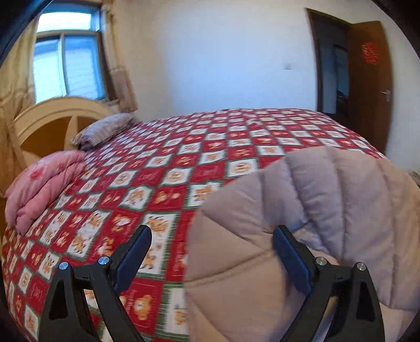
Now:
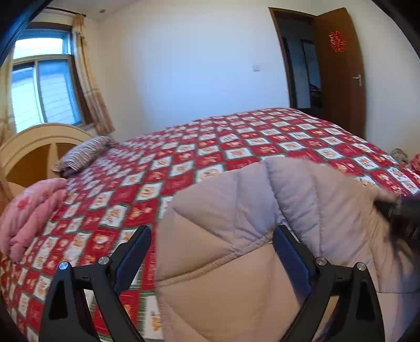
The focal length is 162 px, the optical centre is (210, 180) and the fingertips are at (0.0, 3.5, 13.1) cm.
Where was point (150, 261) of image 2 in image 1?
[176, 251]
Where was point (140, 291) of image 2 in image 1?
[164, 282]
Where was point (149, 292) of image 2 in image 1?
[174, 284]
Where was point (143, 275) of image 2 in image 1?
[169, 265]
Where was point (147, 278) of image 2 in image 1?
[173, 269]
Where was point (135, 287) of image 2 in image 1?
[158, 277]
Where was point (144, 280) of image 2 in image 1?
[170, 270]
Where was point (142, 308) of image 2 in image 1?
[164, 301]
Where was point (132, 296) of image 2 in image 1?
[154, 286]
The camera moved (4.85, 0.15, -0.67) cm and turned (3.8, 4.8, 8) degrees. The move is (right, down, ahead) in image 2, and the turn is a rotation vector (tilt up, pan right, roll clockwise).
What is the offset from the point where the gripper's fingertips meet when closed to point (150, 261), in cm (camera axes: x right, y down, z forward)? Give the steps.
Match in image 1: (176, 251)
Lens distortion: too large to triangulate
Depth ≈ 25.0 cm
Right of the camera ≈ -10.9 cm
Down from the camera ≈ 14.6 cm
From the fingertips = (right, down, depth) - fingertips = (-10.9, 14.6, 25.0) - (0.0, 3.5, 13.1) = (-10.9, 11.1, 11.9) cm
Would the fingertips close on that exact spot? no
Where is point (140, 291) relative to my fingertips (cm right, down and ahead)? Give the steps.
Match in image 1: (164, 282)
Lens distortion: too large to triangulate
Depth ≈ 19.7 cm
Right of the camera ≈ -11.3 cm
Down from the camera ≈ 18.0 cm
From the fingertips = (right, down, depth) - fingertips = (-11.3, 18.0, 19.7) - (0.0, 3.5, 13.1) = (-11.3, 14.5, 6.6) cm
Would the fingertips close on that exact spot? no
